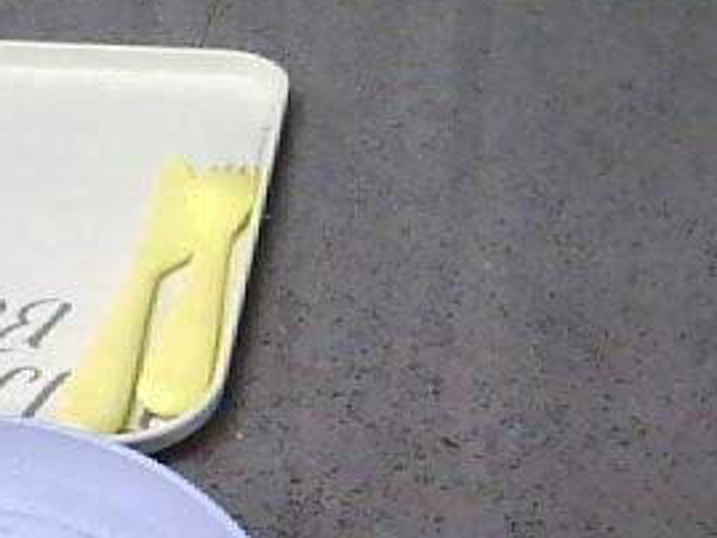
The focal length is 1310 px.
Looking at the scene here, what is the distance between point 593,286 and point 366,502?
137 millimetres

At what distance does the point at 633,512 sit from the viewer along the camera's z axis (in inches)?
14.94

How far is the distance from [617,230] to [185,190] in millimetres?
168

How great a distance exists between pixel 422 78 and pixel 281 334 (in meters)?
0.200

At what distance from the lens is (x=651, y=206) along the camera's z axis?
0.517 meters

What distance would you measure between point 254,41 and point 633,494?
335 mm

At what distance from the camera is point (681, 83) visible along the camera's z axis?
1.978ft

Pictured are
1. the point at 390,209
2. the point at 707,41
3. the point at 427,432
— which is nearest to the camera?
the point at 427,432

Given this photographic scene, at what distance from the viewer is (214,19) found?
25.92 inches

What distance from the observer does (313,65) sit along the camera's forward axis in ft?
2.034

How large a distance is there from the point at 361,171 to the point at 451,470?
179mm

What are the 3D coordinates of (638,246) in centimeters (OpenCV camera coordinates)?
(10.5, -0.8, 49.4)

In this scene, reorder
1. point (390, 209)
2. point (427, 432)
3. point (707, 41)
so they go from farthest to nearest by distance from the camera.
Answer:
point (707, 41) → point (390, 209) → point (427, 432)

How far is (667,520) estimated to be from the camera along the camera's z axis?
37.6 centimetres

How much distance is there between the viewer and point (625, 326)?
453 mm

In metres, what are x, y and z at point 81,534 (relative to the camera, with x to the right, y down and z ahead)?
(-0.076, 0.073, 0.357)

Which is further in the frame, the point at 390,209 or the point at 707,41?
the point at 707,41

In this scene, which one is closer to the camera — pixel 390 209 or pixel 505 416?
pixel 505 416

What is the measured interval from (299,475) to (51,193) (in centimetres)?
18.9

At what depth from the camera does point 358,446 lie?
1.321ft

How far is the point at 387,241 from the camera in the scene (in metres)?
0.498

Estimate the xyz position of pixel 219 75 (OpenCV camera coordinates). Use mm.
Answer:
(-62, -87, 596)
